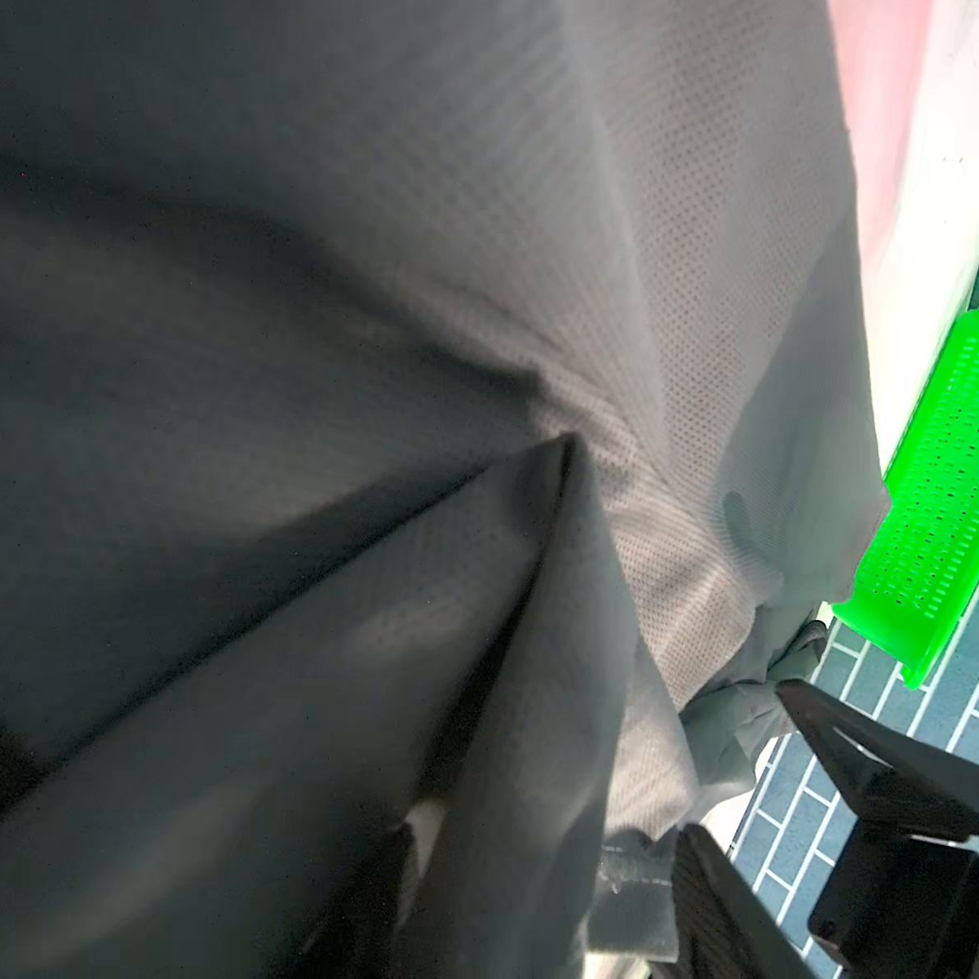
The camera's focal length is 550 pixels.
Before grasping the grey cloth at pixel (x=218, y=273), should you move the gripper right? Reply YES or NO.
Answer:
NO
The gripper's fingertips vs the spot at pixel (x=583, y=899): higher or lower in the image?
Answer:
higher
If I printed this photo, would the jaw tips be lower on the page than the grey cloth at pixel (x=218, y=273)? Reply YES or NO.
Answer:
YES
